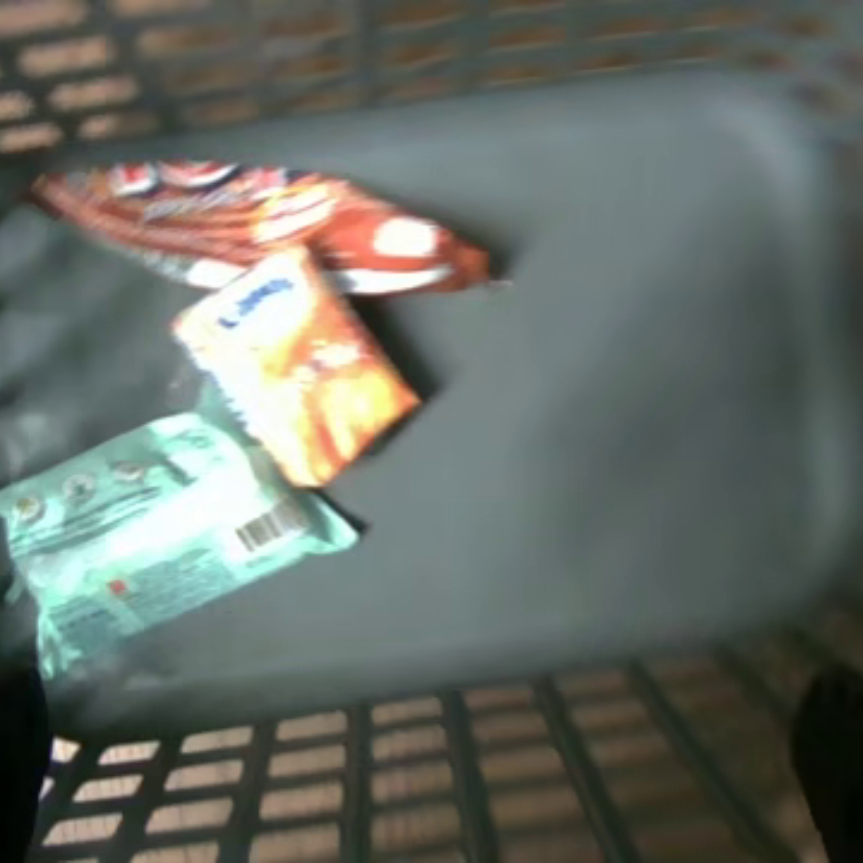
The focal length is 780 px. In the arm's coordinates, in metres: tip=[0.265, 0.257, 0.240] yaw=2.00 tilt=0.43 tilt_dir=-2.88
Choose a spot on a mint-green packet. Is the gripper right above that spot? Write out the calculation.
Mint-green packet: pixel (164, 540)
Going straight down, the gripper lands at: (374, 499)
Offset right in the picture: about -0.076 m
Offset up in the picture: about -0.012 m
Picture right, in the arm's axes = (cos(yaw), sin(yaw)) = (cos(2.00), sin(2.00)) = (-0.416, 0.909)
Picture up, in the arm's axes = (-sin(yaw), cos(yaw)) = (-0.909, -0.416)
Move = offset right * picture right + offset up * picture up = -0.076 * (-0.416, 0.909) + (-0.012) * (-0.909, -0.416) = (0.043, -0.064) m
New position = tip + move = (0.265, 0.257) + (0.043, -0.064) = (0.308, 0.193) m
Length of the move = sqrt(0.043^2 + (-0.064)^2) = 0.077 m
Lined up (within 0.02 m)? 0.077 >= 0.02, so no
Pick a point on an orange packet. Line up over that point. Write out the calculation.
Orange packet: pixel (298, 360)
Going straight down, the gripper lands at: (374, 499)
Offset right in the picture: about -0.026 m
Offset up in the picture: about 0.053 m
Picture right, in the arm's axes = (cos(yaw), sin(yaw)) = (cos(2.00), sin(2.00)) = (-0.416, 0.909)
Picture up, in the arm's axes = (-sin(yaw), cos(yaw)) = (-0.909, -0.416)
Move = offset right * picture right + offset up * picture up = -0.026 * (-0.416, 0.909) + 0.053 * (-0.909, -0.416) = (-0.037, -0.046) m
New position = tip + move = (0.265, 0.257) + (-0.037, -0.046) = (0.228, 0.211) m
Length of the move = sqrt((-0.037)^2 + (-0.046)^2) = 0.059 m
Lined up to begin with (within 0.02 m)? 0.059 >= 0.02, so no
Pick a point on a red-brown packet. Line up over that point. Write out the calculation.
Red-brown packet: pixel (255, 216)
Going straight down, the gripper lands at: (374, 499)
Offset right in the picture: about -0.046 m
Offset up in the picture: about 0.109 m
Picture right, in the arm's axes = (cos(yaw), sin(yaw)) = (cos(2.00), sin(2.00)) = (-0.416, 0.909)
Picture up, in the arm's axes = (-sin(yaw), cos(yaw)) = (-0.909, -0.416)
Move = offset right * picture right + offset up * picture up = -0.046 * (-0.416, 0.909) + 0.109 * (-0.909, -0.416) = (-0.080, -0.087) m
New position = tip + move = (0.265, 0.257) + (-0.080, -0.087) = (0.185, 0.170) m
Length of the move = sqrt((-0.080)^2 + (-0.087)^2) = 0.118 m
Lined up to begin with (within 0.02 m)? 0.118 >= 0.02, so no
